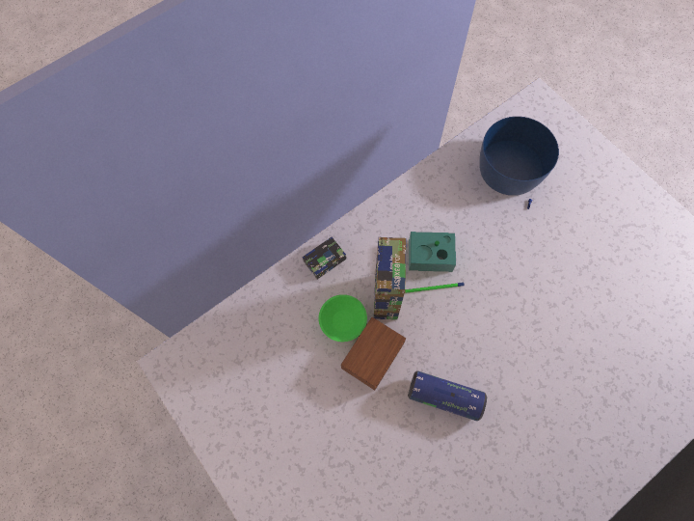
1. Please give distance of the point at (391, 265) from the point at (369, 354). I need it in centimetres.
19.2
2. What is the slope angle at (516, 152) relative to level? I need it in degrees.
0
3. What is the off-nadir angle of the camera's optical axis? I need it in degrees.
21
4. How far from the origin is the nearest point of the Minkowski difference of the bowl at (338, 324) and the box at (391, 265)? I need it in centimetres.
1.3
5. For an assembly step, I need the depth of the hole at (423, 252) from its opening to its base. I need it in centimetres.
0.4
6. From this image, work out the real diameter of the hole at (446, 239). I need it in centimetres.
1.6
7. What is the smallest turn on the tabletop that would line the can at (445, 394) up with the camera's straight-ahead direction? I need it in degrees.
69
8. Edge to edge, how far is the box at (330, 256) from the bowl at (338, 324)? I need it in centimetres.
5.4
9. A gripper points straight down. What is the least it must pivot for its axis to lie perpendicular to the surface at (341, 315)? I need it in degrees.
2
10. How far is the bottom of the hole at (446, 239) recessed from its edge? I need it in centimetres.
0.4
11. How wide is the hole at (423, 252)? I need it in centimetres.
3.3
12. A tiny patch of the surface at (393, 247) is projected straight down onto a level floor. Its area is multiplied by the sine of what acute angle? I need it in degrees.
90
